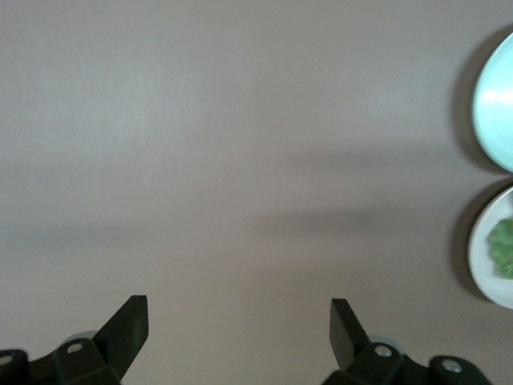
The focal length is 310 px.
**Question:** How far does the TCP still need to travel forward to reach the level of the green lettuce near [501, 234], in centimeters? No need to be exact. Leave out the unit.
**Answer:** 27

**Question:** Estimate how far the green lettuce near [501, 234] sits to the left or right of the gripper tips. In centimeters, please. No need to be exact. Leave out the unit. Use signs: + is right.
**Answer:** 35

